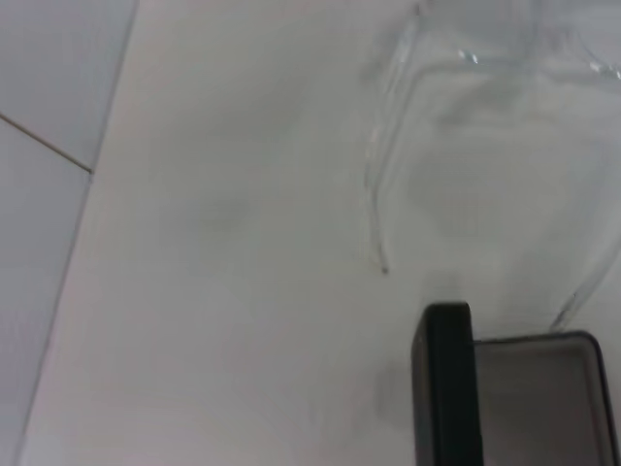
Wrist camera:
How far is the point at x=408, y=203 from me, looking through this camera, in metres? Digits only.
0.344

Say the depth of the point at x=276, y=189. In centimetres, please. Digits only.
39.5

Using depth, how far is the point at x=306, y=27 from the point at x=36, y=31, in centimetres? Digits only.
20.2

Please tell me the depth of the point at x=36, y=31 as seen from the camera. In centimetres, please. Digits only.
44.8

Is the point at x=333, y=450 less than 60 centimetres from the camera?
yes

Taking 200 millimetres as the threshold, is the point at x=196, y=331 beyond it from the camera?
yes

